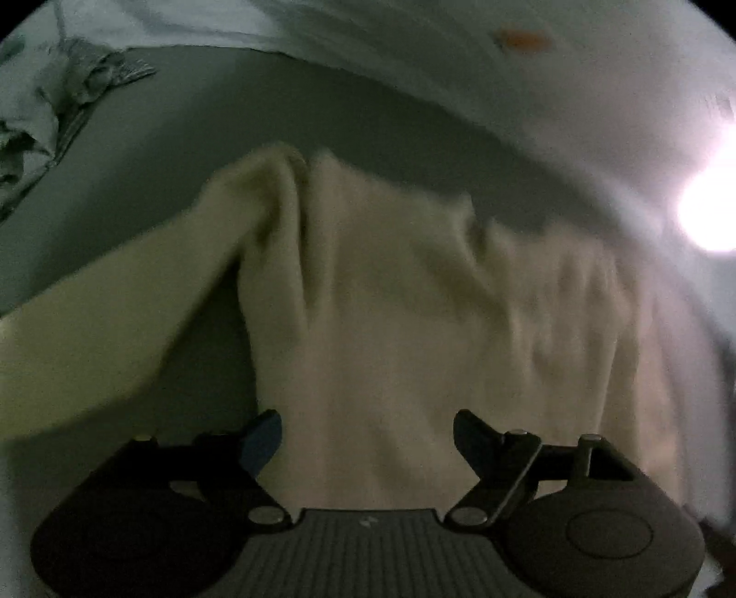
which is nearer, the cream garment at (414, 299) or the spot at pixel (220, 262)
the spot at pixel (220, 262)
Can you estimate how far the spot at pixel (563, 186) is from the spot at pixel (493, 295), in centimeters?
around 26.3 centimeters
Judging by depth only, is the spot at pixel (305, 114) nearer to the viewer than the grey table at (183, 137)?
no
